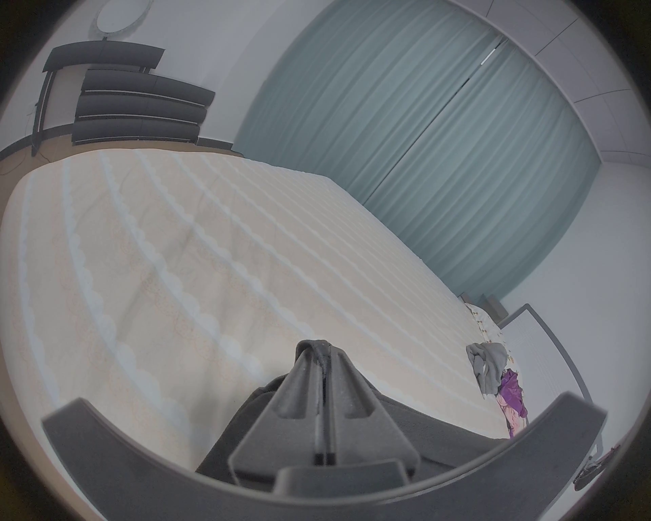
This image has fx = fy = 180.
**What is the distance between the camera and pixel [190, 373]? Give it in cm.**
Around 10.5 cm.

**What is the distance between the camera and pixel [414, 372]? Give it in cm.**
Around 26.8 cm.

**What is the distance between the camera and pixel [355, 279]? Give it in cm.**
Around 37.6 cm.

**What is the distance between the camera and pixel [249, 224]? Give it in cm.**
Around 29.0 cm.

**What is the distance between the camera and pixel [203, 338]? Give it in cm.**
Around 13.3 cm.

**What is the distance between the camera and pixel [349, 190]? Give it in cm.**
Around 141.8 cm.

